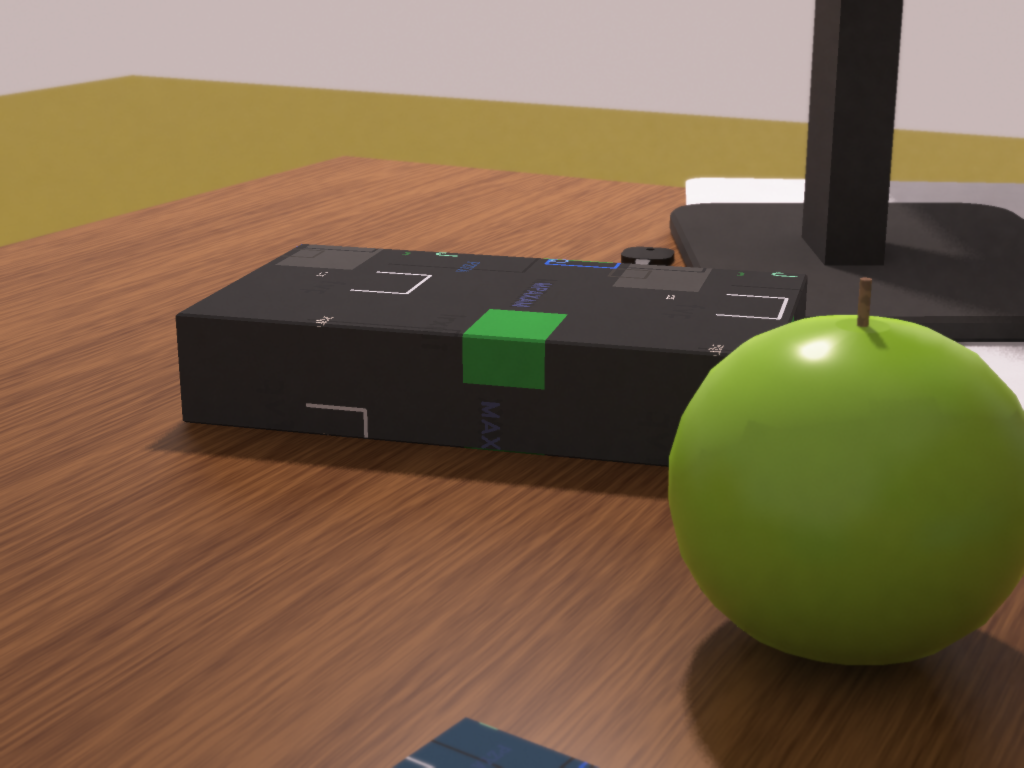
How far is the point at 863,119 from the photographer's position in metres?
0.64

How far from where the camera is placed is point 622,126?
5217 mm

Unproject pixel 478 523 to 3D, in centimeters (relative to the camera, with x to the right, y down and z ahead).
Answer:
(-0.9, 3.8, 41.8)

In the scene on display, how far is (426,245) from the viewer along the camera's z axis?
738 mm

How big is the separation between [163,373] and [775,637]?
0.948ft

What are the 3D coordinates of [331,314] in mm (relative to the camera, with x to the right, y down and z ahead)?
(-56, -22, 482)

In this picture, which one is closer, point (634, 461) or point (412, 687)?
point (412, 687)

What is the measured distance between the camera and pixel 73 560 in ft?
1.30

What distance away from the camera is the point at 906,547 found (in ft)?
1.00

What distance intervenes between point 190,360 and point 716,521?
223 millimetres

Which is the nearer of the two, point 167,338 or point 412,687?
point 412,687

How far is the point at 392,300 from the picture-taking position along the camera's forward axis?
0.50 metres

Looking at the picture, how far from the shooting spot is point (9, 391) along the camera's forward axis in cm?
52.6

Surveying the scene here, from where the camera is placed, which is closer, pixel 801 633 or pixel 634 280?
pixel 801 633

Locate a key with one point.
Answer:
(648,256)

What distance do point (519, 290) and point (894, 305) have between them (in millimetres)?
166

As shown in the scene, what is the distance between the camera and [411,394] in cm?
47.1

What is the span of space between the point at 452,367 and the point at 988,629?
0.582 feet
